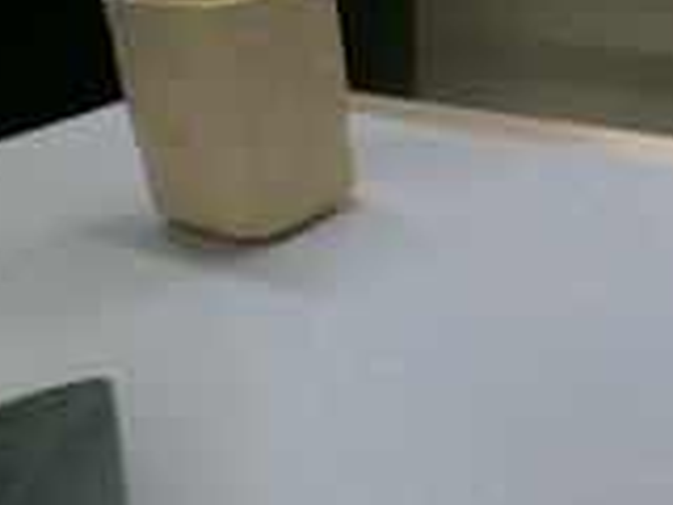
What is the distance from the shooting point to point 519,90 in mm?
1748

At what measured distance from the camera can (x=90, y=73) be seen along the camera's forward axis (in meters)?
1.061

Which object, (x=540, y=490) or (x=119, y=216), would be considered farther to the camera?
(x=119, y=216)

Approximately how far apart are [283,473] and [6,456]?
0.207 metres

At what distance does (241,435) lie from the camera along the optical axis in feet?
0.977

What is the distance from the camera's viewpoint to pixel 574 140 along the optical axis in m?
0.577

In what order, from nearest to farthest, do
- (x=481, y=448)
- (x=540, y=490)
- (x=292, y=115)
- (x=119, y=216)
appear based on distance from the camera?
(x=540, y=490) → (x=481, y=448) → (x=292, y=115) → (x=119, y=216)

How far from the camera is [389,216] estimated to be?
44.8cm

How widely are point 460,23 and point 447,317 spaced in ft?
4.962

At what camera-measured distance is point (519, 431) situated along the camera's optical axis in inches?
10.89

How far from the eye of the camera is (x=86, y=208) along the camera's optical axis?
0.511m

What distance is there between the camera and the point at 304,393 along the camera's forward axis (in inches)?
12.40

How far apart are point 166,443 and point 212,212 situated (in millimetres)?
158

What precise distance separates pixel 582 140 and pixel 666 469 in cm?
35.7

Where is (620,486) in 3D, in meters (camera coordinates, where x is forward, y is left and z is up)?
(0.246, -0.080, -0.066)

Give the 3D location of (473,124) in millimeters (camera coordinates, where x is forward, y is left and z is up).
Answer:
(631, -95, 87)

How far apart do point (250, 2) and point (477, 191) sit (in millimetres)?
144

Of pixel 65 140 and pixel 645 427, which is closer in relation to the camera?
pixel 645 427

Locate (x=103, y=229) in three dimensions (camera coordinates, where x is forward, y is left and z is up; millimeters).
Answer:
(482, 113, 10)

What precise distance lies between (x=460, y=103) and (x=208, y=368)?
61.58 inches

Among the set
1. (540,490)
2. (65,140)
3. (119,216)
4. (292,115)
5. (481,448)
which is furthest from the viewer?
(65,140)

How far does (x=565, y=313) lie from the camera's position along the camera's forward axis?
34.0 centimetres

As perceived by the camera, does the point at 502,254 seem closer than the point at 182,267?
Yes
